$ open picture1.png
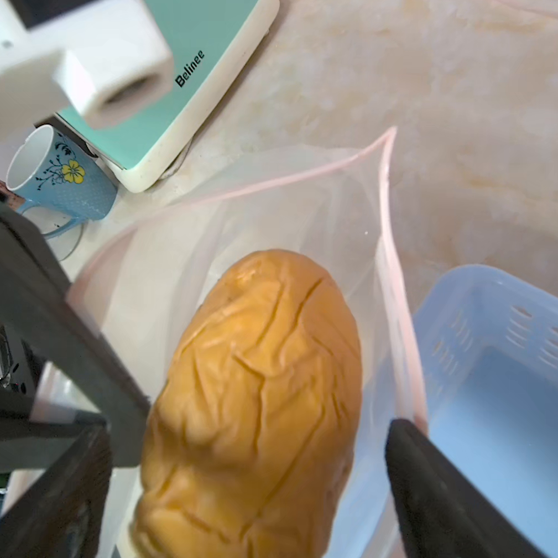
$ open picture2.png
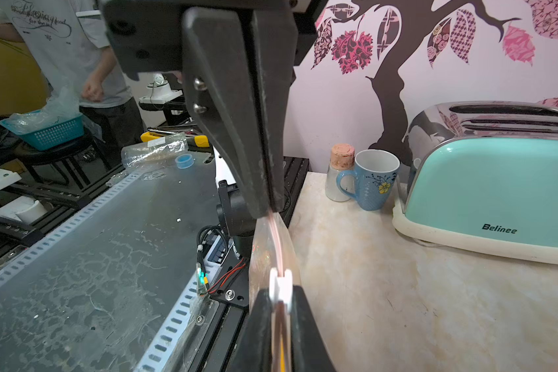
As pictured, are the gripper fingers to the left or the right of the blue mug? left
